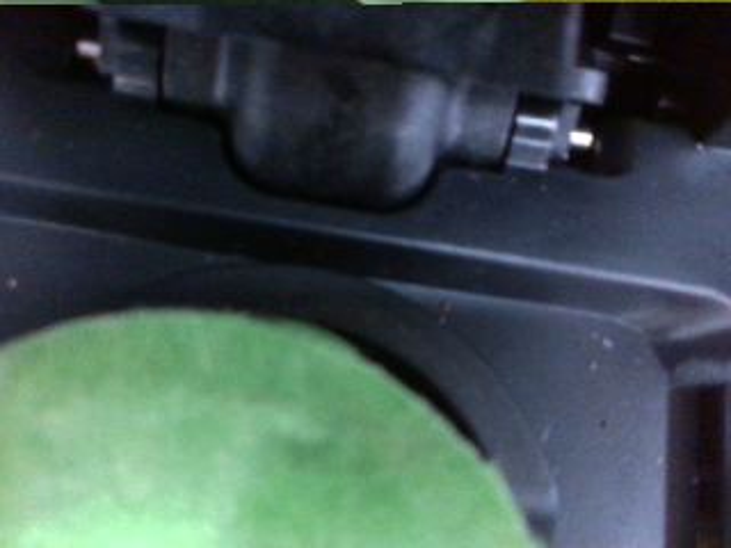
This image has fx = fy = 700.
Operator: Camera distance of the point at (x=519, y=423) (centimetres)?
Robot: Roughly 7.3 centimetres from the viewpoint.
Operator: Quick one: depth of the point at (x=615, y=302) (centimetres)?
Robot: Estimated at 8.1 centimetres.
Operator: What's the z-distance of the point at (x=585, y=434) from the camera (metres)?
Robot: Estimated at 0.081 metres.
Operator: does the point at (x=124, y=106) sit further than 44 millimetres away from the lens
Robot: Yes.
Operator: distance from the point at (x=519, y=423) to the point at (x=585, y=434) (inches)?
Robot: It comes to 0.5 inches.
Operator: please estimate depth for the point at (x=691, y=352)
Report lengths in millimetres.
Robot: Somewhere near 83 millimetres.
